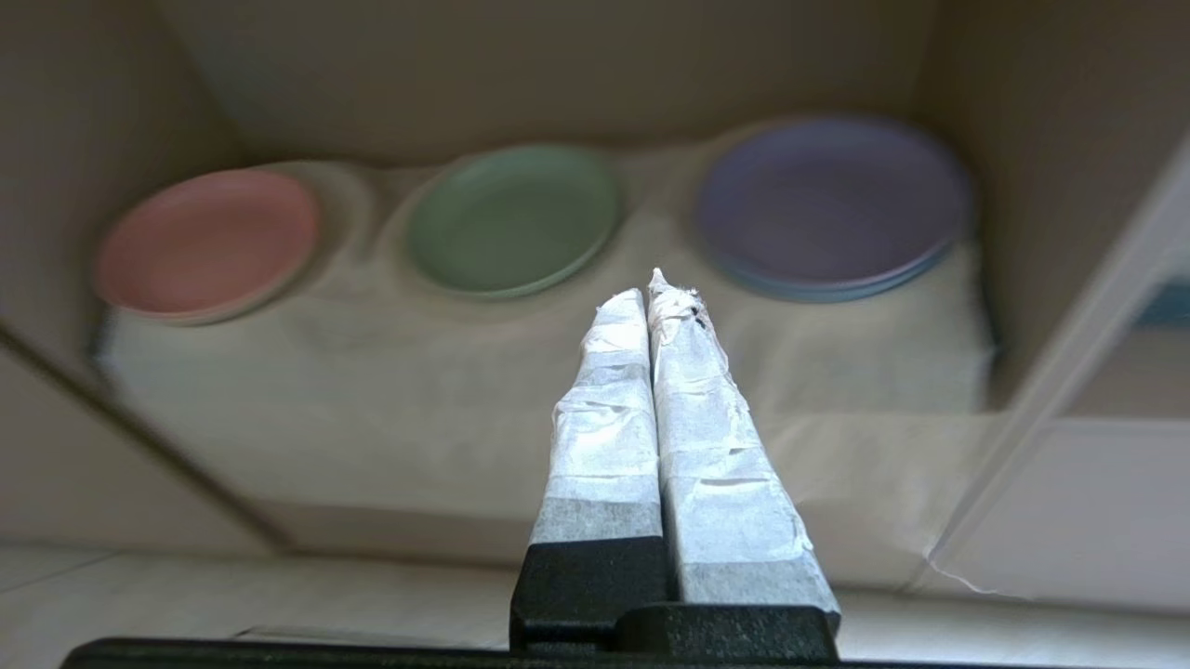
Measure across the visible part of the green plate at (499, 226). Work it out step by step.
True size ~ 19.3 cm
Opposite edges: (411, 256), (618, 188)
Apparent size = sqrt((618 - 411)**2 + (256 - 188)**2) = 218 px
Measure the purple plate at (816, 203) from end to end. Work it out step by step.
True size ~ 19.6 cm
Opposite edges: (698, 203), (972, 203)
Apparent size = 972 - 698 = 274 px
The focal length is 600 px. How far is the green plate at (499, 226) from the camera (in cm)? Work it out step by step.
Distance from the camera = focal length * true size / apparent size = 600 * 19.3 / 218 = 53.1 cm
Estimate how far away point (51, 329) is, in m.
0.517
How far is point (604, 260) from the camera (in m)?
0.491
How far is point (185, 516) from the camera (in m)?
0.732
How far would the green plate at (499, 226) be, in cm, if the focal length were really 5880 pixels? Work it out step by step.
Distance from the camera = focal length * true size / apparent size = 5880 * 19.3 / 218 = 520.6 cm
